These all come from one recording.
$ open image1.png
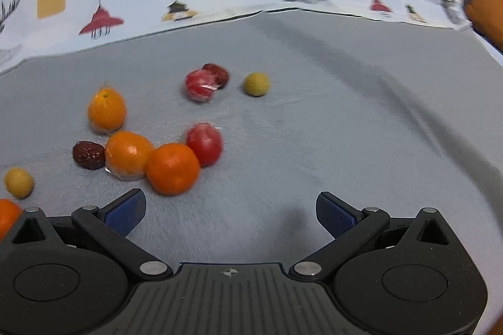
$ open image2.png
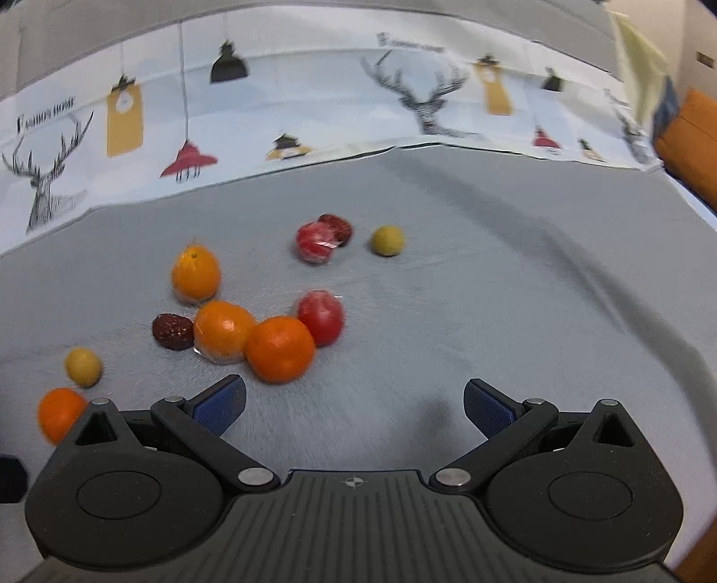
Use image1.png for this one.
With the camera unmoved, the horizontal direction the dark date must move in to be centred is right.
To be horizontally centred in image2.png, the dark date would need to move right.
